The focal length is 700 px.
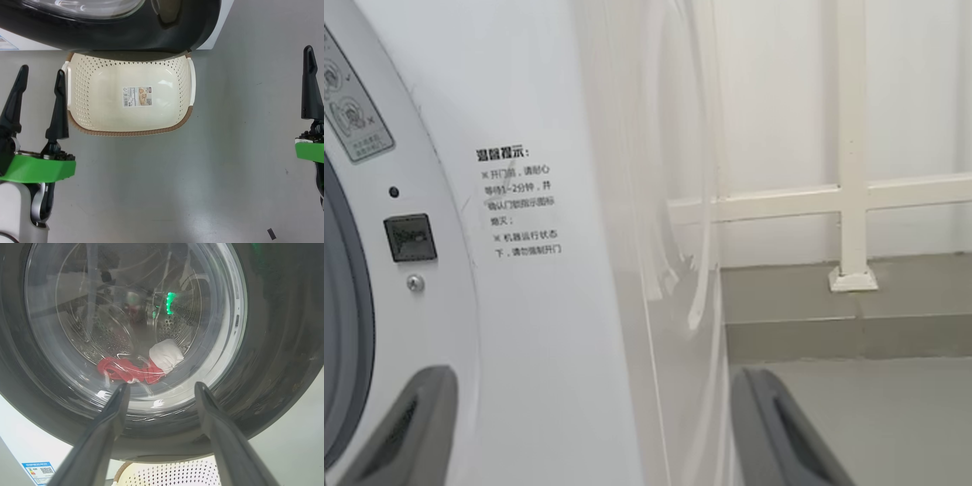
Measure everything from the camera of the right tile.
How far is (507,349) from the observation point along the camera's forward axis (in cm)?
29.3

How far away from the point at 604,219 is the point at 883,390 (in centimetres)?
78.4

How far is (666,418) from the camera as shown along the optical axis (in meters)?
0.345

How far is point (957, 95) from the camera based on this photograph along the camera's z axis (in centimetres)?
107.2

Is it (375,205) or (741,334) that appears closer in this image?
(375,205)

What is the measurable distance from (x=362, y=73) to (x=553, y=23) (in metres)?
0.093

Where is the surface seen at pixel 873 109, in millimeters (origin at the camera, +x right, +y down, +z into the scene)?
(340, -202, 1090)

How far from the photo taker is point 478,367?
302mm

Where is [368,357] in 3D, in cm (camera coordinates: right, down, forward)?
(-14.0, 5.8, 32.9)

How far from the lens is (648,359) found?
0.320m

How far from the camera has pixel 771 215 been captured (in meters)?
1.074

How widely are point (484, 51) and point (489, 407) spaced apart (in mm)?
156

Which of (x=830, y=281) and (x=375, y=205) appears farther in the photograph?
(x=830, y=281)

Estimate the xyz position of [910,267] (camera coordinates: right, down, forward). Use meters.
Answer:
(0.419, 0.041, 1.149)

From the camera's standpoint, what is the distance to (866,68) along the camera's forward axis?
3.199 ft

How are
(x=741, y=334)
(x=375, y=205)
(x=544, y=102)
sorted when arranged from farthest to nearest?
1. (x=741, y=334)
2. (x=375, y=205)
3. (x=544, y=102)

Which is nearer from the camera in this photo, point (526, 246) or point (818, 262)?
point (526, 246)

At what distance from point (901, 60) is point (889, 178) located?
0.179m

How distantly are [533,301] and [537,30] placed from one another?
4.23 inches

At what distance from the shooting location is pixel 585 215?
0.268 metres

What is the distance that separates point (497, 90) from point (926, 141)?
0.973m

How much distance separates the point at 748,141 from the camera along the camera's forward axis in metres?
1.095

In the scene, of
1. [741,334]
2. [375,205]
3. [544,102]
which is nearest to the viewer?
[544,102]
